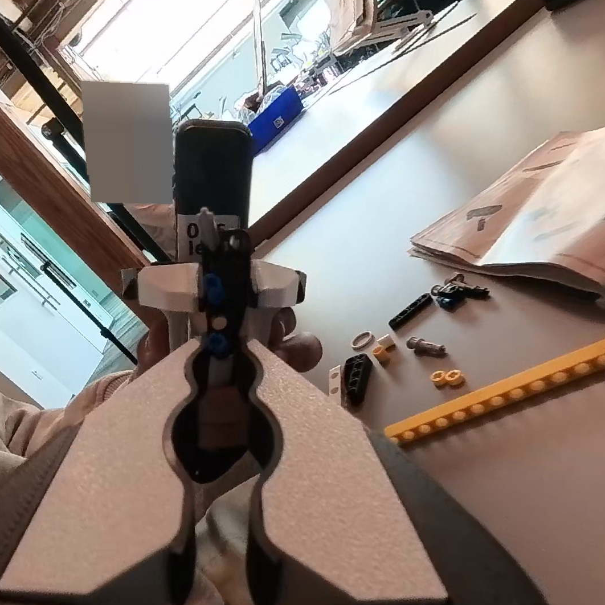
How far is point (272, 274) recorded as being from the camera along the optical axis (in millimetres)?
168

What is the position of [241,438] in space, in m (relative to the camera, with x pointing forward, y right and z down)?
(0.239, -0.035, 0.077)

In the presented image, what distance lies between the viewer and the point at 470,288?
29.4 cm

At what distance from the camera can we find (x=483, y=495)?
17.9cm

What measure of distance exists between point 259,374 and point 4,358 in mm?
4491

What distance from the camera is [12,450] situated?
306 millimetres

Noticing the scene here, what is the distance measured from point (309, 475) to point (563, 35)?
0.654m

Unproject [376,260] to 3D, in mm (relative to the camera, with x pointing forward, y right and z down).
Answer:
(429, 58, -29)

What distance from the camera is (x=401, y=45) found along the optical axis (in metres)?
1.303

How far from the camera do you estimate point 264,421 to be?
0.097m

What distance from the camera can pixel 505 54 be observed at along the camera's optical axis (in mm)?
700

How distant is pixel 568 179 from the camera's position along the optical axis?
320 mm

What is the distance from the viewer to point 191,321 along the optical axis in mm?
173

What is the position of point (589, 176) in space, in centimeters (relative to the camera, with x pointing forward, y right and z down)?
(30.1, 15.2, -6.2)
